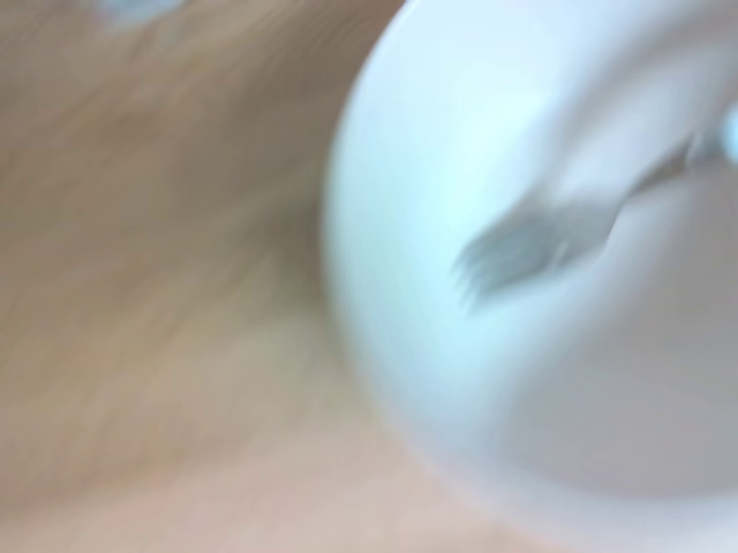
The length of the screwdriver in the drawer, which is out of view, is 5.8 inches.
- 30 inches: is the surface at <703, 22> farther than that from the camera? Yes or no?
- no
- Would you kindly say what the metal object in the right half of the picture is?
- A fork
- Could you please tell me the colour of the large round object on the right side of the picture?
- It is white.
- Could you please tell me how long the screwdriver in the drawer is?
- 5.8 inches
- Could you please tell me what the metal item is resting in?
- The metal item is resting in a bowl.
